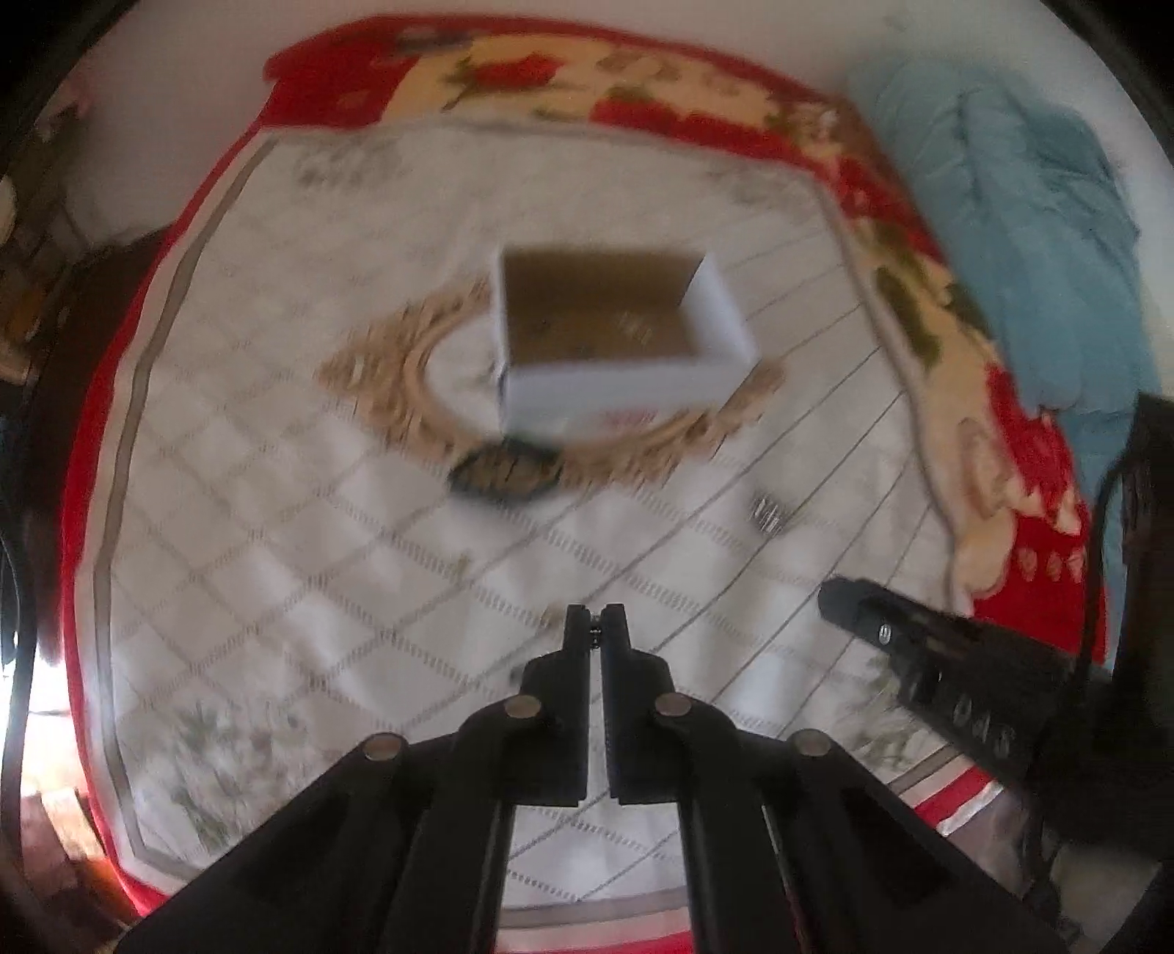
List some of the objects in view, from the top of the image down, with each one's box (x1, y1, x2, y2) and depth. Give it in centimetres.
- white tablecloth: [75, 120, 949, 906]; 24.8 cm
- white cardboard box: [492, 246, 759, 440]; 30.0 cm
- black oval object: [448, 438, 563, 503]; 31.3 cm
- small silver metal object: [751, 492, 788, 538]; 33.8 cm

